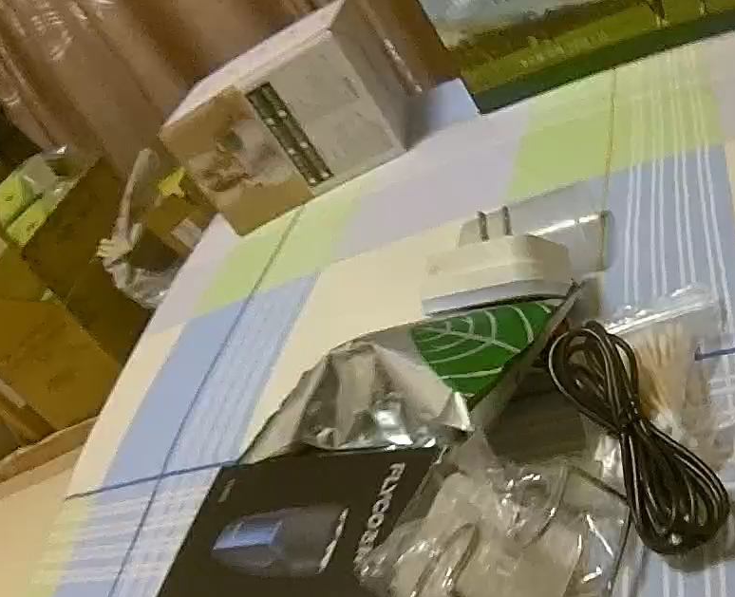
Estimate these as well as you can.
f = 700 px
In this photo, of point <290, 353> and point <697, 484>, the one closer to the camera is point <697, 484>.
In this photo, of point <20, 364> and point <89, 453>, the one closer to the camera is point <89, 453>.
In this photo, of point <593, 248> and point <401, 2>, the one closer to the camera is point <593, 248>.
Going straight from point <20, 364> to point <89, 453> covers 0.83 metres.
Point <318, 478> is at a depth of 0.28 metres.
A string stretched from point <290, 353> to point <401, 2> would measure 1.15 metres.
